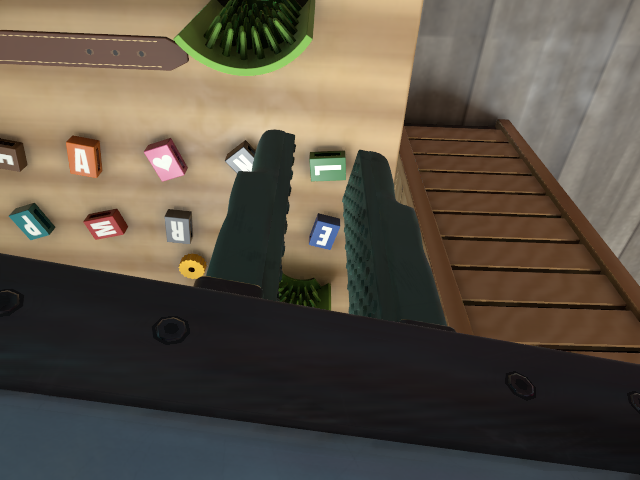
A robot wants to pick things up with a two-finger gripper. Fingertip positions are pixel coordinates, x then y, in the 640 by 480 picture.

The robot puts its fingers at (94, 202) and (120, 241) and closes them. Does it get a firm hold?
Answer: Yes

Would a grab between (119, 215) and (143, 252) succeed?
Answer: No

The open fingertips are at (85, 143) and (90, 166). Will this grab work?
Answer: No

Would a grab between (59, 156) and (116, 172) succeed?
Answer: Yes

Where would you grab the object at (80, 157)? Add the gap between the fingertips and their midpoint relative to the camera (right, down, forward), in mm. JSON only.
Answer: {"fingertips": [[58, 149], [114, 160]], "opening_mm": 45, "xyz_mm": [-197, -72, 380]}

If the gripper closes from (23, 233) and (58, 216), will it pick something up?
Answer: Yes

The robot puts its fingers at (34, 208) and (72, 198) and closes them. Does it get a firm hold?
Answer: No

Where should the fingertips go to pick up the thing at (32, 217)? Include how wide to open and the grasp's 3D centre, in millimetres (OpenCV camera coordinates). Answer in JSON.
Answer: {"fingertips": [[14, 225], [55, 213]], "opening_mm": 46, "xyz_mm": [-267, -19, 422]}

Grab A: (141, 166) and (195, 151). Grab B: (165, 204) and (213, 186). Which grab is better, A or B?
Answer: A

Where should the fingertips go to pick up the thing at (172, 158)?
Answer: [[144, 165], [191, 150]]

